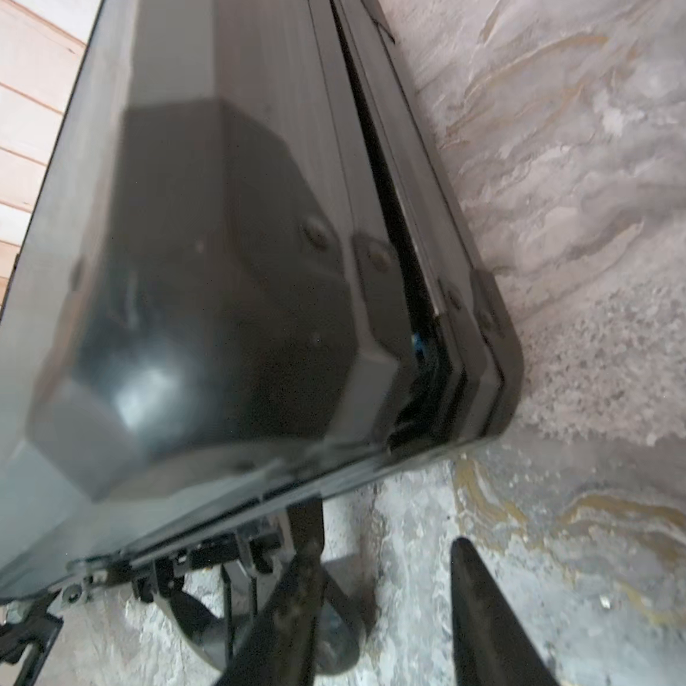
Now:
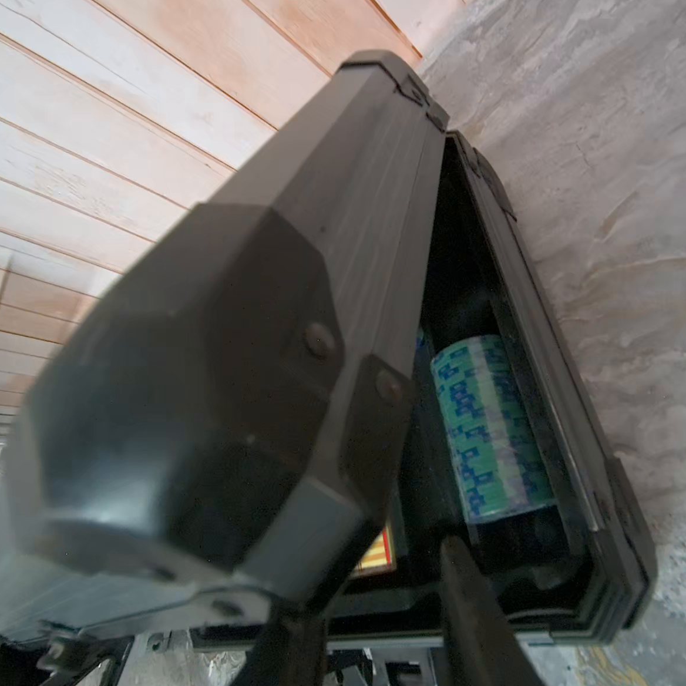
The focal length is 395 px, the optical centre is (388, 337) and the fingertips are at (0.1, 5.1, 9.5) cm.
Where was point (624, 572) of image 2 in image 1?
[468, 362]
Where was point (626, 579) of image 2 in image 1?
[472, 371]
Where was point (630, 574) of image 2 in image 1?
[478, 367]
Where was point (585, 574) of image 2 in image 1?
[442, 381]
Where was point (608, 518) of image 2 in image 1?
[457, 308]
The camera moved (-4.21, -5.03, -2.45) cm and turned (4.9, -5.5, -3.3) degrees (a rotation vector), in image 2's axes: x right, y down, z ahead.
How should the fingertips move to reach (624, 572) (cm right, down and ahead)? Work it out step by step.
In image 1: (468, 362)
Lens distortion: small
Corrected for the turn = (468, 362) rotated by (-4.9, 5.5, 3.3) degrees = (507, 403)
Parallax in y = 403 - 572 = -169 px
Pixels from centre = 403 - 337 = 66 px
Depth = (focal length · move down - pixels from centre · move ahead) / parallax = (395 · (-5.03) - 66 · (-2.45)) / (-169) = (-1986.85 - (-161.7)) / (-169) = -1825.15 / (-169) = 10.8 cm
Right of the camera ≈ 6.5 cm
Down from the camera ≈ 6.0 cm
Offset = (right, down, depth) - fingertips = (6.5, 6.0, 10.8) - (0.1, 5.1, 9.5) = (6.4, 0.9, 1.3) cm
Between the fingers? no
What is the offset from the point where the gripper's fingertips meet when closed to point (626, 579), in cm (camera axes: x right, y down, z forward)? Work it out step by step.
In image 1: (472, 371)
Lens distortion: small
Corrected for the turn = (472, 371) rotated by (-4.9, 5.5, 3.3) degrees = (511, 413)
Parallax in y = 413 - 579 = -166 px
Pixels from centre = 413 - 337 = 76 px
Depth = (focal length · move down - pixels from centre · move ahead) / parallax = (395 · (-5.03) - 76 · (-2.45)) / (-166) = (-1986.85 - (-186.2)) / (-166) = -1800.65 / (-166) = 10.8 cm
Right of the camera ≈ 6.6 cm
Down from the camera ≈ 6.2 cm
Offset = (right, down, depth) - fingertips = (6.6, 6.2, 10.8) - (0.1, 5.1, 9.5) = (6.5, 1.1, 1.3) cm
Between the fingers? no
